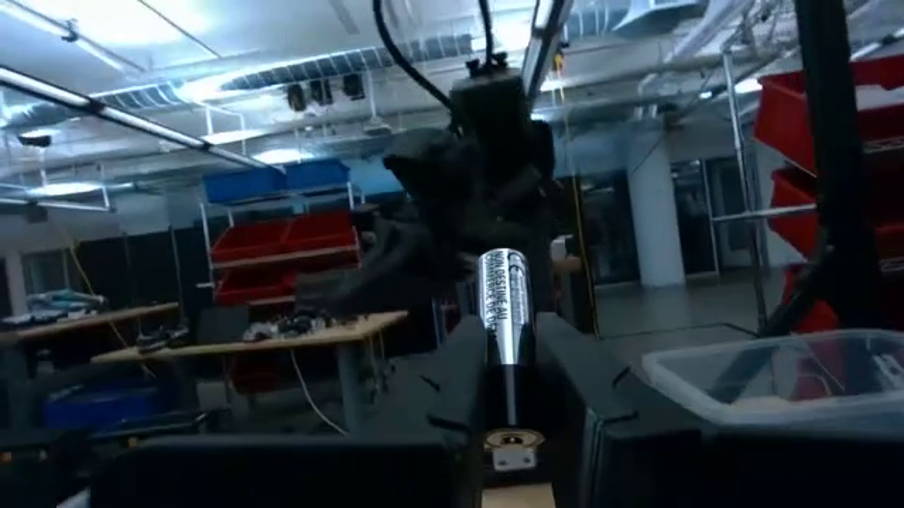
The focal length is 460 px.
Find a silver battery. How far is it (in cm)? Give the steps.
Position in the image: (503, 277)
Edge pixels: (478, 306), (531, 306)
Apparent size = 531 - 478 = 53 px
True size ≈ 1.3 cm
Depth = focal length × true size / apparent size = 460 × 1.3 / 53 = 11.3 cm
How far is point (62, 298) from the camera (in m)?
3.022
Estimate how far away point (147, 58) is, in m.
3.398
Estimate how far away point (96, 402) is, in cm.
233.6
